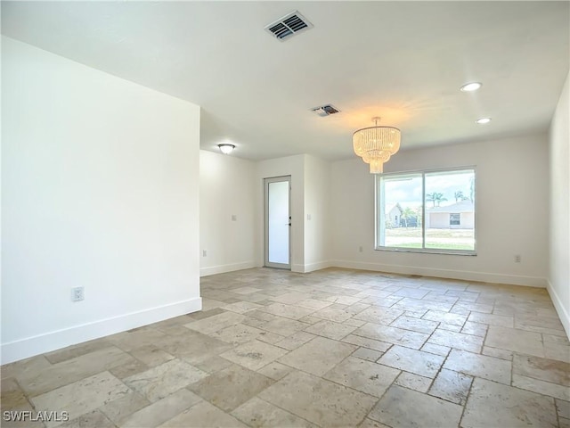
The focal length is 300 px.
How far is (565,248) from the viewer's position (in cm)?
296

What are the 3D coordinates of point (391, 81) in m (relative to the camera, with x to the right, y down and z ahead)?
(1.03, -1.28, 2.87)

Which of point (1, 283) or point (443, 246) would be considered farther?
point (443, 246)

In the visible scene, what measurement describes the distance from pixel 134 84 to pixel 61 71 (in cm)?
60

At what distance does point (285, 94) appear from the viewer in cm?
318

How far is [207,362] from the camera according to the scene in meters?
2.23

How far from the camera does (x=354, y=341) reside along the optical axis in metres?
2.62

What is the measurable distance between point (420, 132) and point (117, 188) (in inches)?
165

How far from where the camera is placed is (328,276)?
18.4 ft

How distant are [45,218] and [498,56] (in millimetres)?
3917

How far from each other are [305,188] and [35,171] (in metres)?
4.45

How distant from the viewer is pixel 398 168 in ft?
19.7

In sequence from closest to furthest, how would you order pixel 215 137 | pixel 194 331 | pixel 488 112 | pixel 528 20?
pixel 528 20, pixel 194 331, pixel 488 112, pixel 215 137

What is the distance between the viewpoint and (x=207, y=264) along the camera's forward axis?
5.81 meters

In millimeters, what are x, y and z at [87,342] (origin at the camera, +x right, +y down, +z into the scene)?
(-1709, 1115, 2572)

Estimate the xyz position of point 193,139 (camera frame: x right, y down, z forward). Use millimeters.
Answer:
(-1070, -872, 3482)

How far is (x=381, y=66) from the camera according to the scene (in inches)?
102

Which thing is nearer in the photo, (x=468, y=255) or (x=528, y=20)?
(x=528, y=20)

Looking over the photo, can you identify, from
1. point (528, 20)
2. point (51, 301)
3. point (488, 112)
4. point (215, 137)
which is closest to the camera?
point (528, 20)

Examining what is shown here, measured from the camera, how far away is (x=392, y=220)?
6230 millimetres

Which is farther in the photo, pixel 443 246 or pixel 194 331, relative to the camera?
pixel 443 246

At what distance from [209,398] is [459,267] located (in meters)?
5.08

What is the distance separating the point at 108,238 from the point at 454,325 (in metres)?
3.50
